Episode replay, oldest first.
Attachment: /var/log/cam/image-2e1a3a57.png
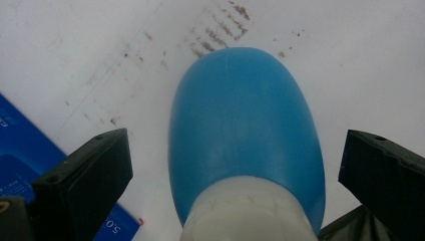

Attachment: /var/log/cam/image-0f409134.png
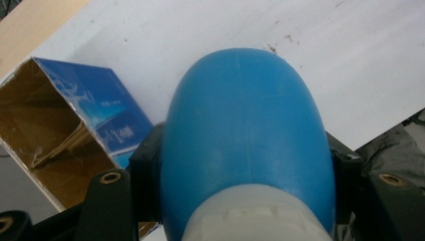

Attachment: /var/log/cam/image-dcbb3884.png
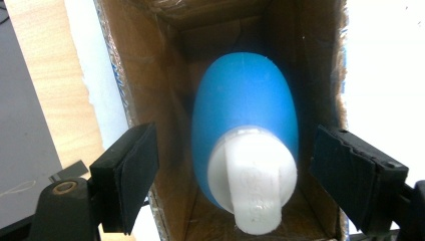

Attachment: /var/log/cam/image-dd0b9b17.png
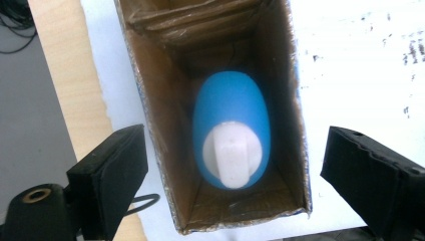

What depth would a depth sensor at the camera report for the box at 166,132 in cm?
16.8

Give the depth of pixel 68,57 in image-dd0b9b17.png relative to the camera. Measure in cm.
33.1

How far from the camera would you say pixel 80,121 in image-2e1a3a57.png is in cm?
25.4

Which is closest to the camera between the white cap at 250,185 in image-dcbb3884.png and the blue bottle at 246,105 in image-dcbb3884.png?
white cap

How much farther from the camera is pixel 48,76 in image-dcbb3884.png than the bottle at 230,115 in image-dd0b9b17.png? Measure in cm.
16.0

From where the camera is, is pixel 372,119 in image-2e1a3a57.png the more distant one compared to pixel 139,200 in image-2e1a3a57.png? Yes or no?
No

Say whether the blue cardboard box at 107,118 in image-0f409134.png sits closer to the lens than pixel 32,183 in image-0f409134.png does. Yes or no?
Yes

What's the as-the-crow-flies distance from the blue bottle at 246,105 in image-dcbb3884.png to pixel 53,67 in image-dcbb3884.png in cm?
30.2

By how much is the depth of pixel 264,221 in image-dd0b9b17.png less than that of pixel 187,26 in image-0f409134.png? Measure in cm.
23.1

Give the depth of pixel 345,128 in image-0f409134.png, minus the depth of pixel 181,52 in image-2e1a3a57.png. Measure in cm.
18.0

